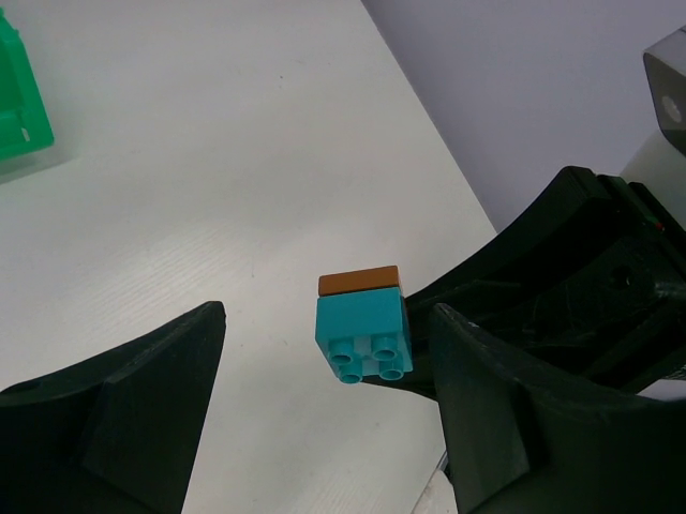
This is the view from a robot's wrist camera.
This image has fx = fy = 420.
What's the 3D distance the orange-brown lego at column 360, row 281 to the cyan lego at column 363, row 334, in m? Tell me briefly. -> About 0.024 meters, straight-line.
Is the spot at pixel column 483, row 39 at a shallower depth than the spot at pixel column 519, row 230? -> no
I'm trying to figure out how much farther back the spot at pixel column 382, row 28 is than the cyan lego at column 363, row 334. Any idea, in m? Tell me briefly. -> Estimated 0.482 meters.
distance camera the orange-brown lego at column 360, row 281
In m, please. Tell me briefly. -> Around 0.161 meters.
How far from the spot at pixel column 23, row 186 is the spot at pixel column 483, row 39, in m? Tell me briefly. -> Close to 0.556 meters.
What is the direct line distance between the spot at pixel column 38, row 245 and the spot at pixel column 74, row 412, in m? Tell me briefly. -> Roughly 0.273 meters.
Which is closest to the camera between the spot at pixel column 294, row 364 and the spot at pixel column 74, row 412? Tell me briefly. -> I'd say the spot at pixel column 74, row 412.
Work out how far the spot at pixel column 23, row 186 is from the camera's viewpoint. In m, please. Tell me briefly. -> The depth is 0.286 meters.
